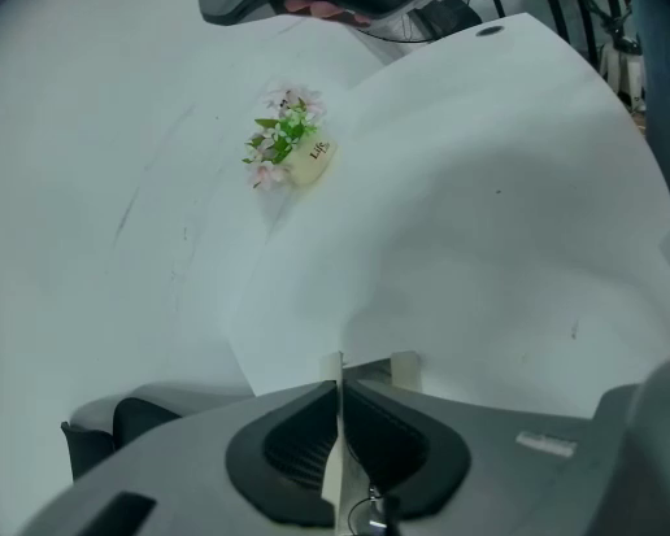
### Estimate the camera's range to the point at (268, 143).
13.4 in from the camera.

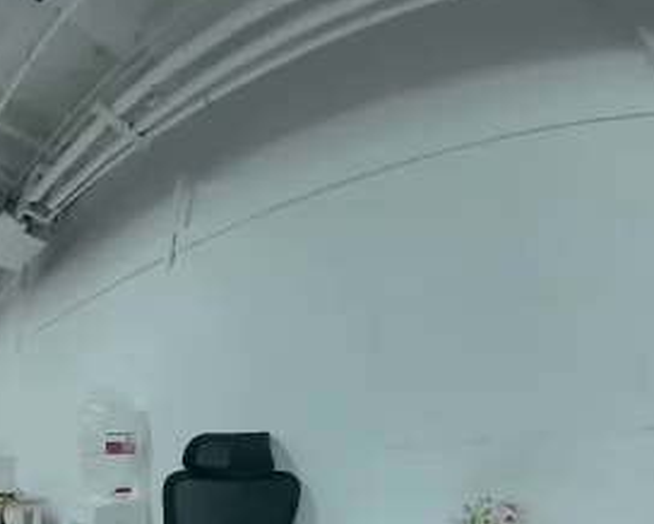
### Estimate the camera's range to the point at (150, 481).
56.0 in from the camera.

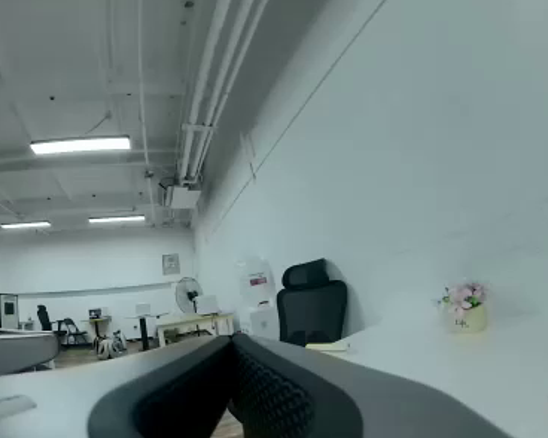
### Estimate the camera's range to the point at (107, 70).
77.1 in from the camera.

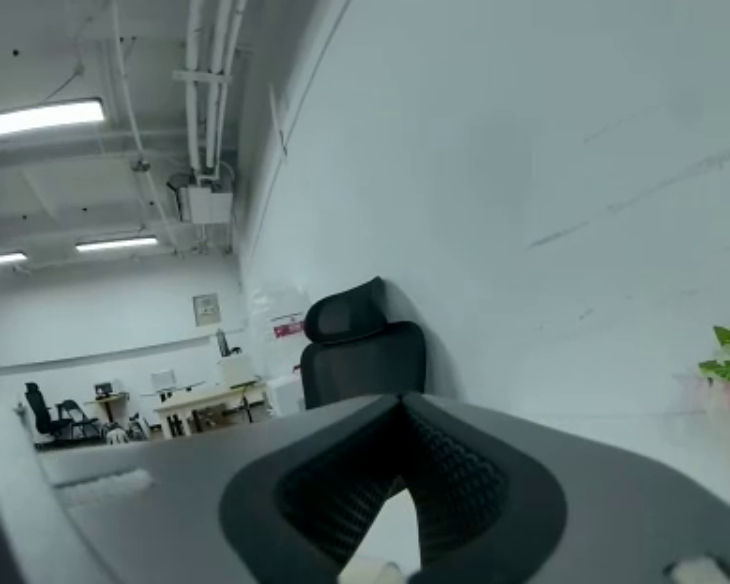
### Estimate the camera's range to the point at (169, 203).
134.0 in from the camera.

